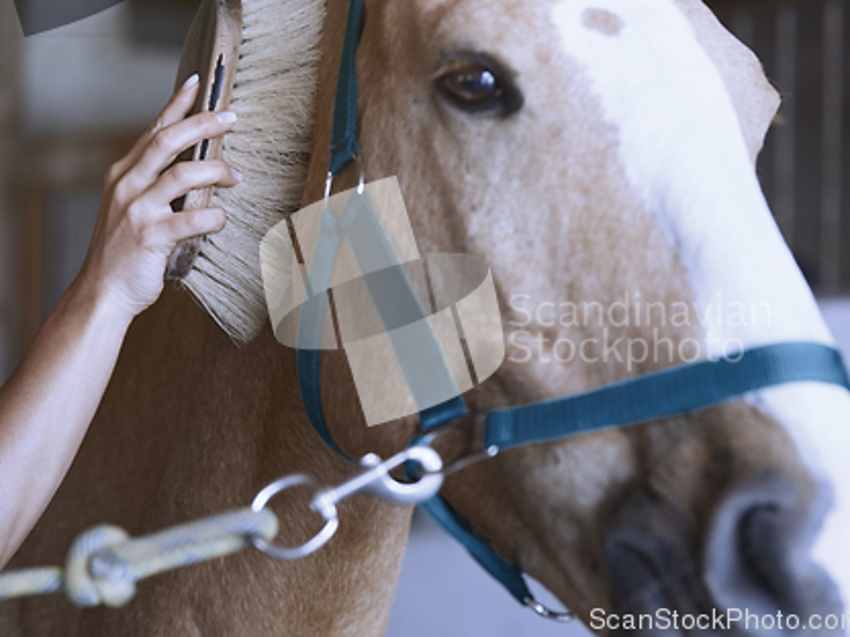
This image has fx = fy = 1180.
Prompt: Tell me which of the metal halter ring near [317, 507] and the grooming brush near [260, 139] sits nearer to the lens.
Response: The metal halter ring.

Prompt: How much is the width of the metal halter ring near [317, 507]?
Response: Approximately 4.2 cm.

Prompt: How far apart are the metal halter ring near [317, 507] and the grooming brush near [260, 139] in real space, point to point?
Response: Approximately 25.4 cm.

